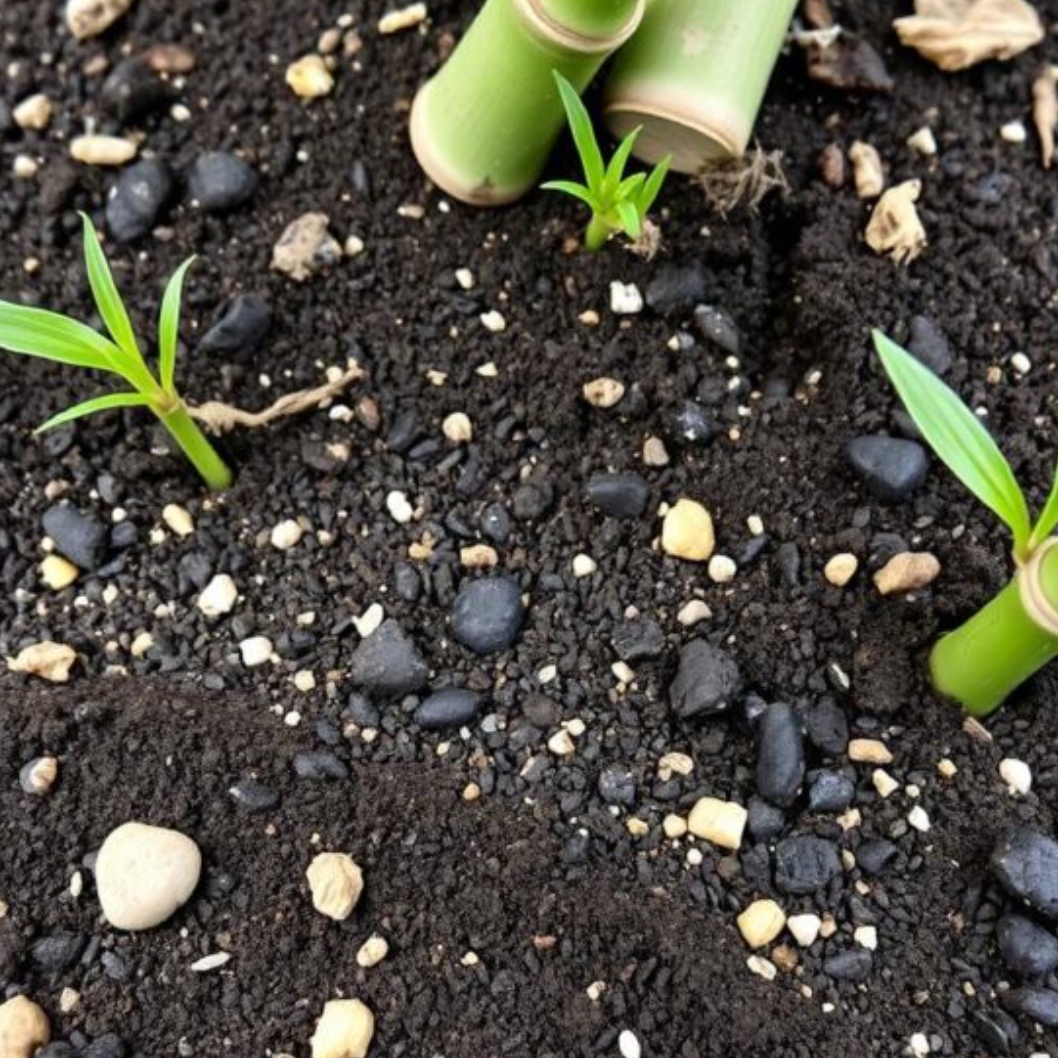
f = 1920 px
the beige husk fragment at (x=276, y=409) maximum length ... 2.1 inches
depth to the beige husk fragment at (x=276, y=409) ... 23.8 inches
the beige husk fragment at (x=276, y=409) ↔ the young bamboo sprout at (x=96, y=349) distance ... 3.1 inches
